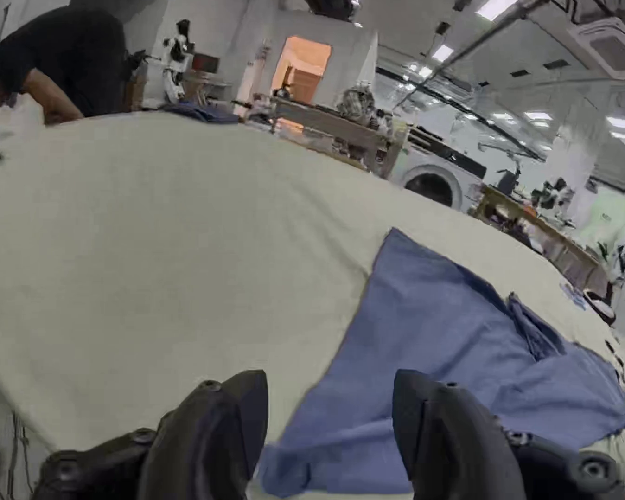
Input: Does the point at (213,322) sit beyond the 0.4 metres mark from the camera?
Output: No
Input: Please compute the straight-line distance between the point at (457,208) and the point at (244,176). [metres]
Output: 1.56
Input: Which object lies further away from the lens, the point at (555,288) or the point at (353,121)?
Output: point at (353,121)
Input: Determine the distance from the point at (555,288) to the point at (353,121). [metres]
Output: 1.56
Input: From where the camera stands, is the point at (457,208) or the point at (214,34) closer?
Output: point at (457,208)
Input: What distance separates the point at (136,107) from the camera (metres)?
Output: 3.51
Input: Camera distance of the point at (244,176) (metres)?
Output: 0.52
